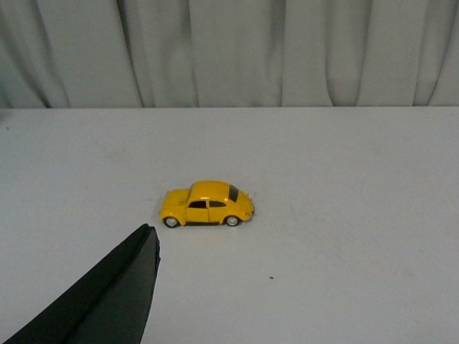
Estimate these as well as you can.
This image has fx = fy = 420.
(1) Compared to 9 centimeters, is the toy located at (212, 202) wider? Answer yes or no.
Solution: no
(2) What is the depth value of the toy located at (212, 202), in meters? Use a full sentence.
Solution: In this image, the depth of the toy located at (212, 202) is roughly 0.416 meters.
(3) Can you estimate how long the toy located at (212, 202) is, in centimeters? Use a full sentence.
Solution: The longest side of the toy located at (212, 202) is approximately 9.3 centimeters.
